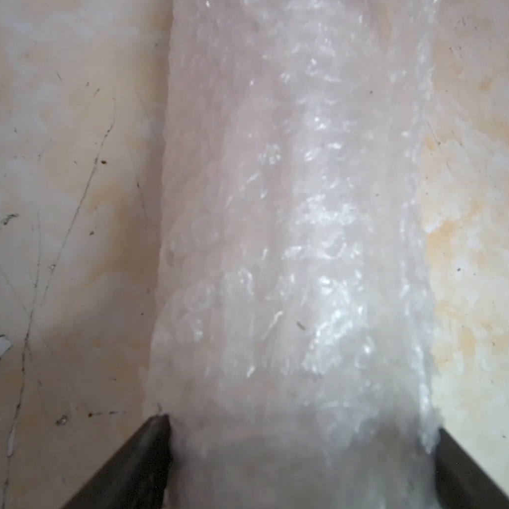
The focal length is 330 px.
Report the horizontal and vertical correction that brings the gripper in line with the long tube near (296, 183). -> Right 0.3 cm, up 6.2 cm
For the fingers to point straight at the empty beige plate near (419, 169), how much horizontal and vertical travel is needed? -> No empty beige plate in view
